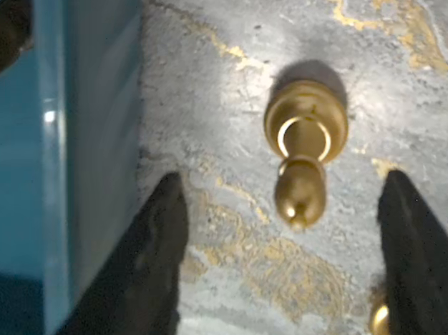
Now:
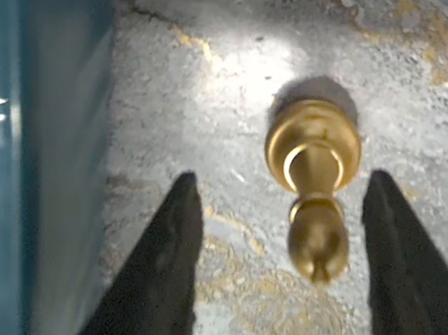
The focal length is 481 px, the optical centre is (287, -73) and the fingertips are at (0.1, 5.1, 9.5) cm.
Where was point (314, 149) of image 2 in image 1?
[304, 121]
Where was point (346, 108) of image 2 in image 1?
[336, 89]
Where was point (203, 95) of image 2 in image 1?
[211, 77]
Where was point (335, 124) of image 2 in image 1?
[324, 101]
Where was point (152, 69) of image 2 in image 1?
[168, 54]
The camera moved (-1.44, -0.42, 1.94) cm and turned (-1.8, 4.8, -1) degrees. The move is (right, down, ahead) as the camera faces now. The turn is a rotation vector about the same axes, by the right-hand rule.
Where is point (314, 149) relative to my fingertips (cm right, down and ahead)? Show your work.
Match in image 1: (304, 121)
Lens distortion: small
Corrected for the turn = (304, 121) rotated by (1.8, -4.8, 1) degrees = (260, 104)
Shift in x = 260 - 314 = -54 px
Pixels from centre = 260 - 287 = -27 px
Depth = (focal length × move right - pixels from centre × move ahead) / shift = (481 × (-1.44) - (-27) × 1.94) / (-54) = (-692.64 - (-52.38)) / (-54) = -640.26 / (-54) = 11.9 cm
Right of the camera ≈ 0.7 cm
Down from the camera ≈ 5.1 cm
From the fingertips = (right, down, depth) - fingertips = (0.7, 5.1, 11.9) - (0.1, 5.1, 9.5) = (0.6, 0.0, 2.4) cm
Between the fingers? no
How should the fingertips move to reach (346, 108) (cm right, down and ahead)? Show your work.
Match in image 1: (336, 89)
Lens distortion: small
Corrected for the turn = (336, 89) rotated by (1.8, -4.8, 1) degrees = (293, 72)
Shift in x = 293 - 346 = -53 px
Pixels from centre = 293 - 287 = 6 px
Depth = (focal length × move right - pixels from centre × move ahead) / shift = (481 × (-1.44) - 6 × 1.94) / (-53) = (-692.64 - 11.64) / (-53) = -704.28 / (-53) = 13.3 cm
Right of the camera ≈ 1.6 cm
Down from the camera ≈ 4.7 cm
From the fingertips = (right, down, depth) - fingertips = (1.6, 4.7, 13.3) - (0.1, 5.1, 9.5) = (1.5, -0.4, 3.8) cm
Between the fingers? no
